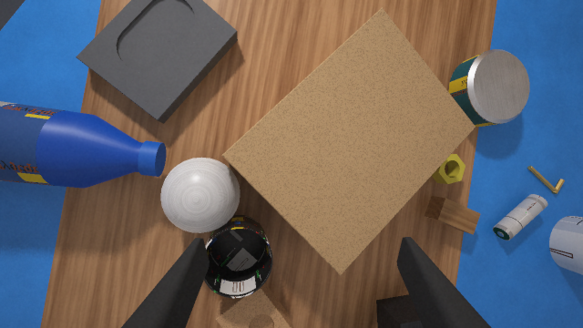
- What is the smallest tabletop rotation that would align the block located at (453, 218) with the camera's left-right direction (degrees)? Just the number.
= 22
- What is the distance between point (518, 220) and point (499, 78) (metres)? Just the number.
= 0.174
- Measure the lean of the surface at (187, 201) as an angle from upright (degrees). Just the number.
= 79
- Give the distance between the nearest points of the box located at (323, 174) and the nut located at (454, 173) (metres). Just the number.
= 0.029
